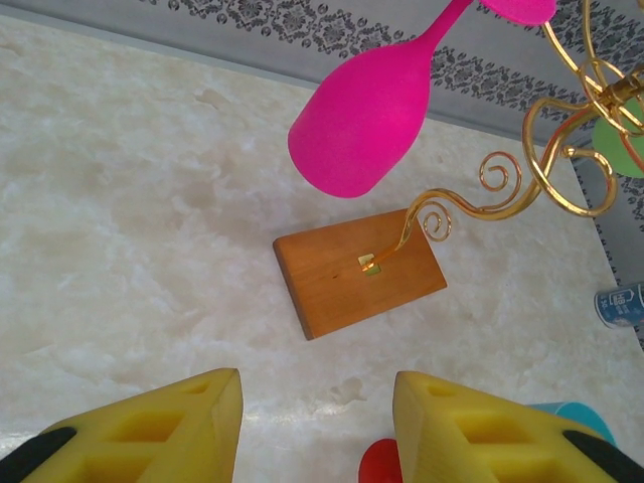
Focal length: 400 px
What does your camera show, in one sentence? It shows a marbled surface with a wooden box, a curly metal stand and several colourful objects on or above it, seen between two gripper fingers.
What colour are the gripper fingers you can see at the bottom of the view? They are yellow.
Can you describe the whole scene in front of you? You are looking down at a pale marbled surface with a patterned grey backdrop along its far edge. A rectangular wooden block or box lies near the middle, with a scrolled metal stand and a bright pink goblet-shaped object above it. A blue can is at the right edge, and red and teal objects are partly hidden behind your right finger.
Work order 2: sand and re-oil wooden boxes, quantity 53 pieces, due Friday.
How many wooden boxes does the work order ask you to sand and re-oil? 53 pieces
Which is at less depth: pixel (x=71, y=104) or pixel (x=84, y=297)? pixel (x=84, y=297)
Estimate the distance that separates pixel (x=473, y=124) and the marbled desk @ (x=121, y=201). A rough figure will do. 0.64 m
